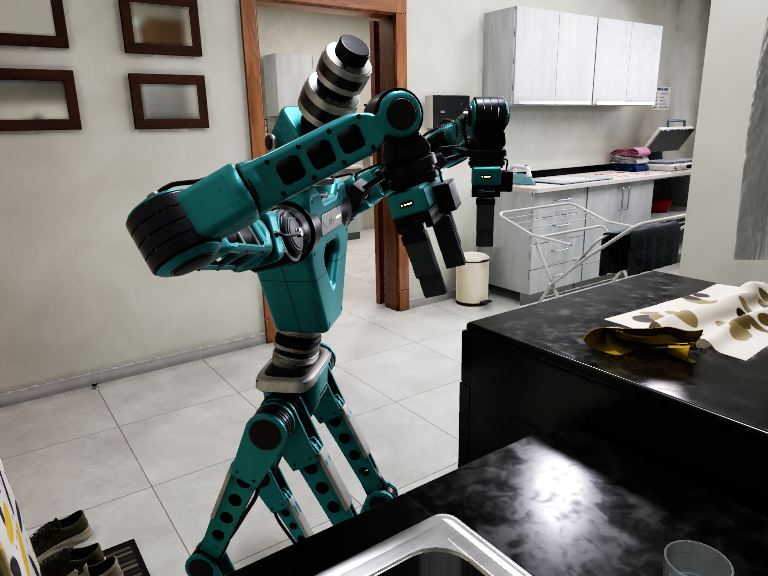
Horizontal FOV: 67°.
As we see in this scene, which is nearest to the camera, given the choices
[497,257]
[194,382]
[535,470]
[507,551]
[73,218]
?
[507,551]

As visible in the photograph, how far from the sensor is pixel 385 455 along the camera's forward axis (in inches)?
95.94

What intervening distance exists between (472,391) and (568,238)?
11.552ft

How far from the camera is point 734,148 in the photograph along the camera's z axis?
1.873m

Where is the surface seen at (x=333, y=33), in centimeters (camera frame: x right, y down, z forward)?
(-59.5, -299.8, 687.3)

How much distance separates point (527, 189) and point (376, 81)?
1.299 m

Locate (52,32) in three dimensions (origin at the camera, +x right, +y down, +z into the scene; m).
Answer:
(-1.547, -1.192, 2.723)

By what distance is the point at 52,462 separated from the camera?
2437mm

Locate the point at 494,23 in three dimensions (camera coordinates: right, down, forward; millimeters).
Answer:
(783, -1874, 4135)

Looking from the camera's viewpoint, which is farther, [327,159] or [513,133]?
[513,133]

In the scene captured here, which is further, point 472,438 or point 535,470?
point 472,438

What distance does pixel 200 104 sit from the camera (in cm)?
317.5

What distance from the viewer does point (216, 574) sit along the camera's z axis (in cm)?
122.8

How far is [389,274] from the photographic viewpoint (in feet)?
14.141

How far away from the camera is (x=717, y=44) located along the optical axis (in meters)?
1.861

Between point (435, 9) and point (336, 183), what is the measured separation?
322.4cm

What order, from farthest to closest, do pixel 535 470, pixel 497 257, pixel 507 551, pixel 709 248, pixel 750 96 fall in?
pixel 497 257 → pixel 709 248 → pixel 750 96 → pixel 535 470 → pixel 507 551

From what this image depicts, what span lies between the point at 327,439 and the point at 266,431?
151.5cm

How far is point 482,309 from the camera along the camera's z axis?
4318 mm

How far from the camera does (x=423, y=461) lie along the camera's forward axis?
2.388 m

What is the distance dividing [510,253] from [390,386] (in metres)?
1.772

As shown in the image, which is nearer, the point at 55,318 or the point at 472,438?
the point at 472,438

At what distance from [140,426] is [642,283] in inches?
90.12
